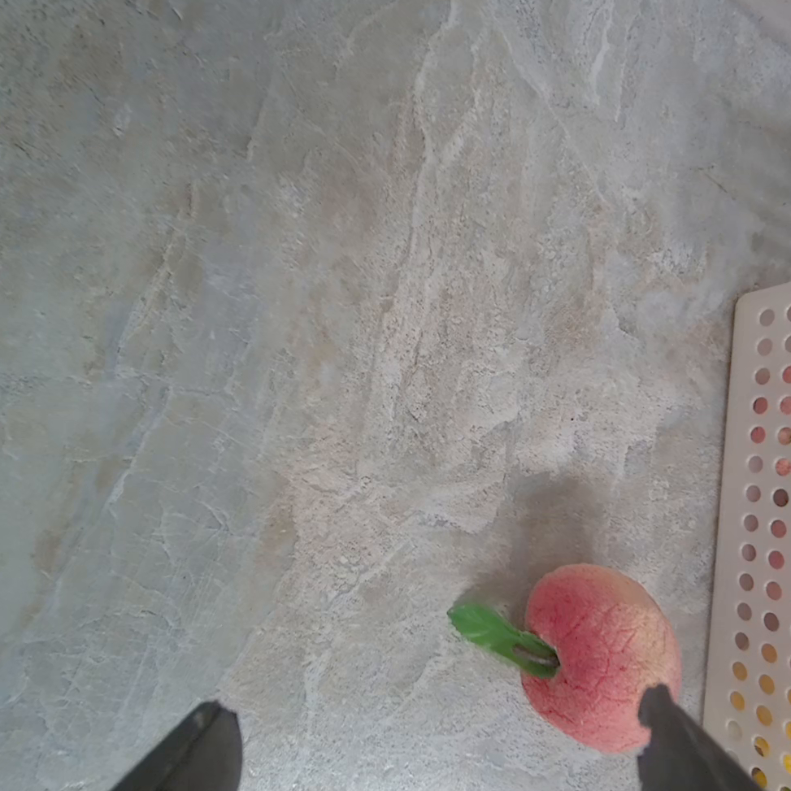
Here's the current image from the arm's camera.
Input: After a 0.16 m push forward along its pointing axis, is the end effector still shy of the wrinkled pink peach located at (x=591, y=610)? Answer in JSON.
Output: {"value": false}
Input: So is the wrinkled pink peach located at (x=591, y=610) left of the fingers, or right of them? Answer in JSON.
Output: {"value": "right"}
